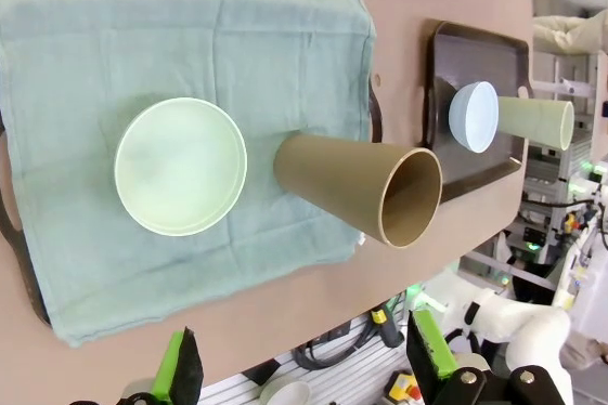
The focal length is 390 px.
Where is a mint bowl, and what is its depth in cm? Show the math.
Pixel: (179, 166)
Endpoints: (180, 98), (180, 236)
Size in pixels = 236 − 98 = 138 px
Physical size ≈ 11.9 cm
Distance from the camera = focal length × physical size ÷ size in pixels = 390 × 11.9 ÷ 138 = 33.6 cm
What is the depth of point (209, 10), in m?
0.33
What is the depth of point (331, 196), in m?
0.35
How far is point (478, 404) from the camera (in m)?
0.09
